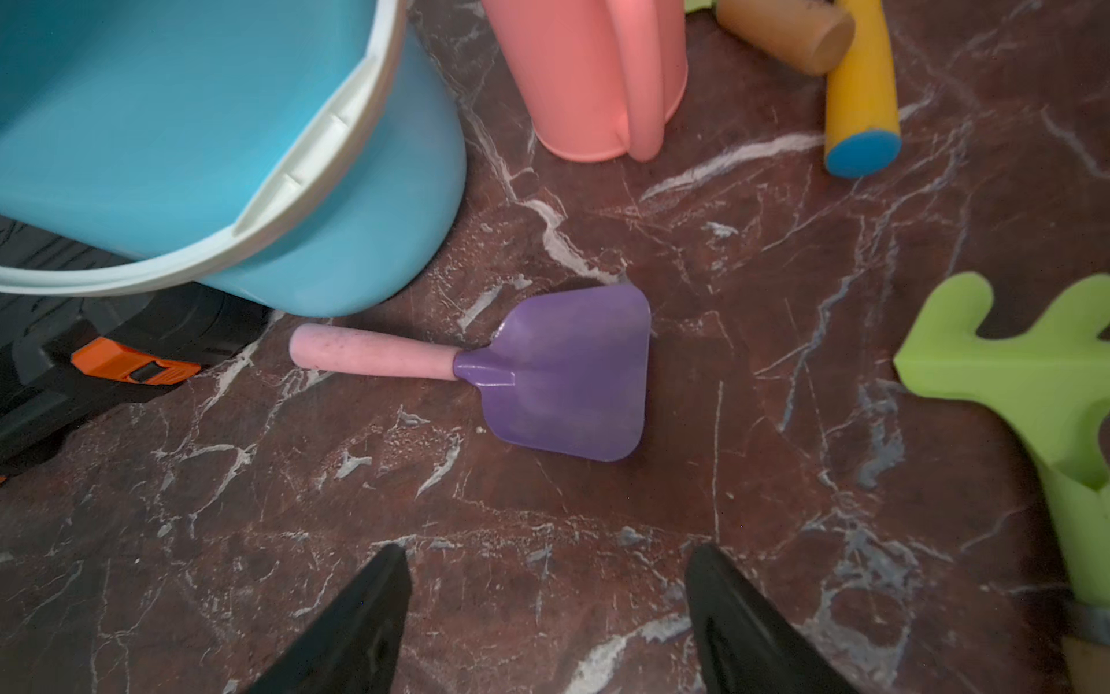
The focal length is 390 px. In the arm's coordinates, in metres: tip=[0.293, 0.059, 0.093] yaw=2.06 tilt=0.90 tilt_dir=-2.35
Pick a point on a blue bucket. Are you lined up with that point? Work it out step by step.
Blue bucket: pixel (159, 102)
Where the gripper would land if it went straight down: (616, 542)
Error right in the picture: about -0.100 m
Error up in the picture: about 0.117 m
Picture right, in the arm's axes = (cos(yaw), sin(yaw)) = (cos(2.06), sin(2.06)) = (-0.470, 0.883)
Picture up, in the arm's axes = (-sin(yaw), cos(yaw)) = (-0.883, -0.470)
Move = error right * picture right + error up * picture up = -0.100 * (-0.470, 0.883) + 0.117 * (-0.883, -0.470) = (-0.056, -0.143) m
New position = tip + move = (0.293, 0.059) + (-0.056, -0.143) = (0.237, -0.084) m
Length of the move = sqrt((-0.056)^2 + (-0.143)^2) = 0.154 m
Lined up (within 0.02 m)? 0.154 >= 0.02, so no
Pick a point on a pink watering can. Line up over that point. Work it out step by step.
Pink watering can: pixel (595, 56)
Where the gripper would land if it went straight down: (616, 542)
Error right in the picture: about 0.017 m, ignoring height (the point only appears left of the landing spot because of the viewpoint)
Error up in the picture: about 0.185 m
Picture right, in the arm's axes = (cos(yaw), sin(yaw)) = (cos(2.06), sin(2.06)) = (-0.470, 0.883)
Picture up, in the arm's axes = (-sin(yaw), cos(yaw)) = (-0.883, -0.470)
Move = error right * picture right + error up * picture up = 0.017 * (-0.470, 0.883) + 0.185 * (-0.883, -0.470) = (-0.171, -0.072) m
New position = tip + move = (0.293, 0.059) + (-0.171, -0.072) = (0.122, -0.013) m
Length of the move = sqrt((-0.171)^2 + (-0.072)^2) = 0.186 m
Lined up before the move (within 0.02 m)? 0.186 >= 0.02, so no
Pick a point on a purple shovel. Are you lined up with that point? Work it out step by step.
Purple shovel: pixel (557, 374)
Where the gripper would land if it went straight down: (616, 542)
Error right in the picture: about -0.021 m
Error up in the picture: about 0.069 m
Picture right, in the arm's axes = (cos(yaw), sin(yaw)) = (cos(2.06), sin(2.06)) = (-0.470, 0.883)
Picture up, in the arm's axes = (-sin(yaw), cos(yaw)) = (-0.883, -0.470)
Move = error right * picture right + error up * picture up = -0.021 * (-0.470, 0.883) + 0.069 * (-0.883, -0.470) = (-0.051, -0.051) m
New position = tip + move = (0.293, 0.059) + (-0.051, -0.051) = (0.242, 0.008) m
Length of the move = sqrt((-0.051)^2 + (-0.051)^2) = 0.072 m
Lined up (within 0.02 m)? 0.072 >= 0.02, so no
